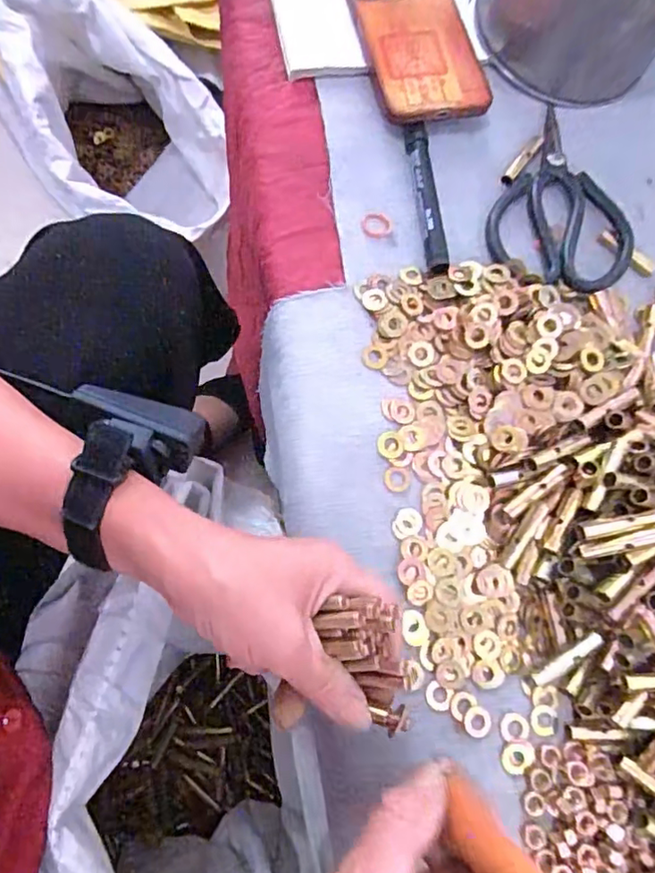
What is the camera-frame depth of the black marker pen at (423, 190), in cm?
40.2
